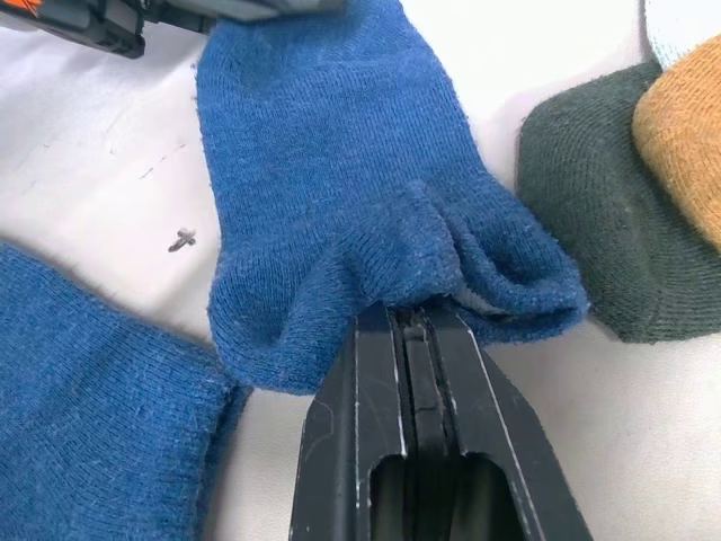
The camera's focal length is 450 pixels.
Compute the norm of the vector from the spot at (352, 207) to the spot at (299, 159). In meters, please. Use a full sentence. The vector from the spot at (352, 207) to the spot at (299, 159) has a length of 0.025 m.
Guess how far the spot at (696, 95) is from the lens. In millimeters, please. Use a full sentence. From where the picture was taken, the spot at (696, 95) is about 106 mm away.
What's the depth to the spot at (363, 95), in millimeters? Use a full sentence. The distance from the camera to the spot at (363, 95) is 134 mm.
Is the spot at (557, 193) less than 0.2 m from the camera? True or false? True.
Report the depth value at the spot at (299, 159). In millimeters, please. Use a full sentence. The distance from the camera to the spot at (299, 159) is 127 mm.
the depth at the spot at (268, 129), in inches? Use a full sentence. From the lens, the spot at (268, 129) is about 5.2 in away.
